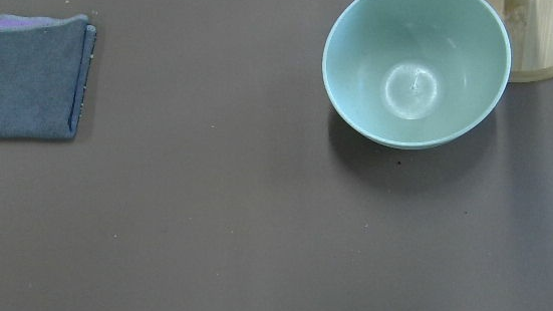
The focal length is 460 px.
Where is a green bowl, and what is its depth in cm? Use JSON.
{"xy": [418, 50], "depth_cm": 38.5}
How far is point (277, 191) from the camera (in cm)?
39.4
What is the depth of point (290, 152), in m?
0.399
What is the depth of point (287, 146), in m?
0.401
